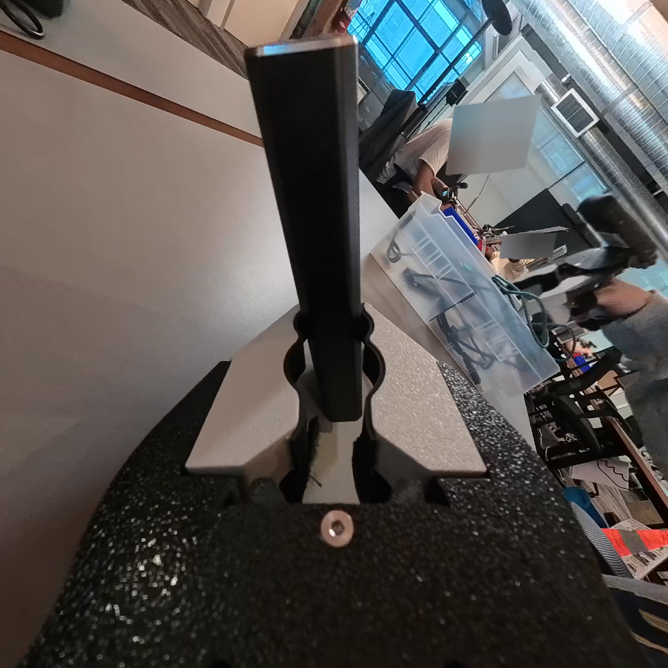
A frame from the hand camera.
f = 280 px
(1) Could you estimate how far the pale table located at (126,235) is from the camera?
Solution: 15.1 centimeters
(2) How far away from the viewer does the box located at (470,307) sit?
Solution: 36.9 centimeters
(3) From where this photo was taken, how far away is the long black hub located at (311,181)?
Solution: 7.4 centimeters
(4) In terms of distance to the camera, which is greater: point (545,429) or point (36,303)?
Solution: point (545,429)
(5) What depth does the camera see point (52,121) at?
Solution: 15.7 centimeters
